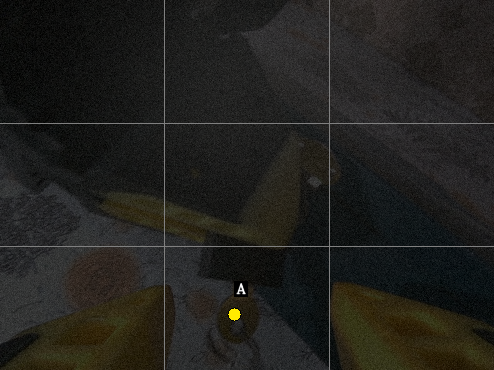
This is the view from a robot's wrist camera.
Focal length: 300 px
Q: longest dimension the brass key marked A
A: ~22 mm
